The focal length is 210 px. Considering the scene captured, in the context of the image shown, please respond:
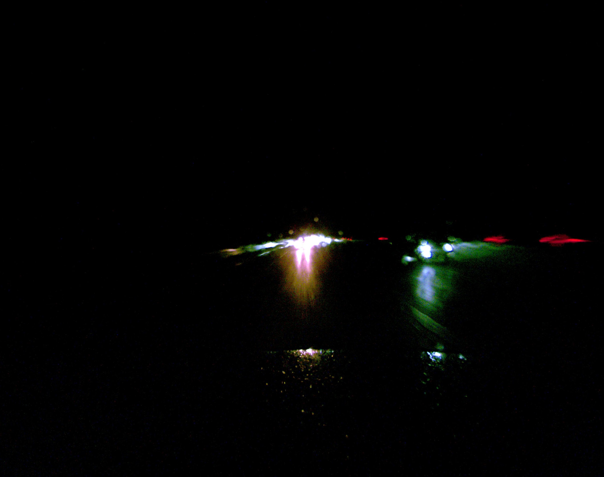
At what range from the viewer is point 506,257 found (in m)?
13.2

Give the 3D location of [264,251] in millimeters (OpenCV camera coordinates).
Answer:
(-4688, 1326, 25652)

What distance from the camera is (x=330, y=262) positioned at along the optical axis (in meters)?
13.7

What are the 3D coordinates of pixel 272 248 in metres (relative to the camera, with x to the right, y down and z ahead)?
(-4.83, 1.15, 33.17)

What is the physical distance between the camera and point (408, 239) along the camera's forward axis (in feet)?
49.7

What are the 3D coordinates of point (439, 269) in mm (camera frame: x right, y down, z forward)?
(6331, 1329, 9862)

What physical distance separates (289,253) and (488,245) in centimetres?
1750

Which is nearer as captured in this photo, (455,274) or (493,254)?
(455,274)

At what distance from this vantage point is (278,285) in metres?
7.61

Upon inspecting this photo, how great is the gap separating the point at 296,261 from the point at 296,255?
206 inches

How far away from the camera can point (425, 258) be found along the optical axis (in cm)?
1415

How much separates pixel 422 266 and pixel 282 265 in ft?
25.6

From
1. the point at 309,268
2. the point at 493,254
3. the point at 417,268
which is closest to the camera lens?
the point at 417,268

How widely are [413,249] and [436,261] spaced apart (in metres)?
1.52

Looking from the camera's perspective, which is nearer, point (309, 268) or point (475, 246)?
point (309, 268)

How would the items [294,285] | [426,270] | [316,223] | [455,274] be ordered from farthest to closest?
[426,270] → [455,274] → [294,285] → [316,223]

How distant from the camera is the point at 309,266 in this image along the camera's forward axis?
12.5 metres

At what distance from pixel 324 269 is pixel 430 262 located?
20.5 ft

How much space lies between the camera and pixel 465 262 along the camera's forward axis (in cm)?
1180

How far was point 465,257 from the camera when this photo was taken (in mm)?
14341

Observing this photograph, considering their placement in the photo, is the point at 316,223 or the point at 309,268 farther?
the point at 309,268

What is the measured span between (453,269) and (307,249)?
20569 millimetres

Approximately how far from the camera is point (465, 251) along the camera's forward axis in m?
18.6
